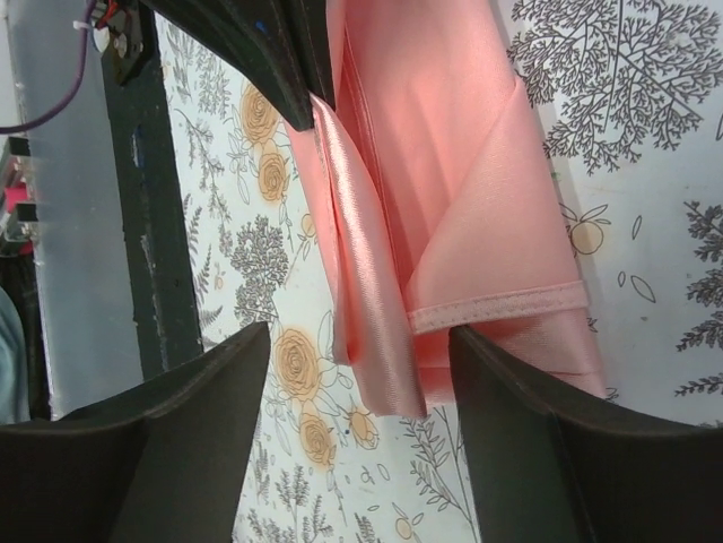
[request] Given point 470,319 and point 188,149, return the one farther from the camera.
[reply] point 188,149
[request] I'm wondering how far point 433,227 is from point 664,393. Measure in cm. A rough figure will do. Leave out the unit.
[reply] 9
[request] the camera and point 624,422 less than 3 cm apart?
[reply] No
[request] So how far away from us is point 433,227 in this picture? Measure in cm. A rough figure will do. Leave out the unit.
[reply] 17
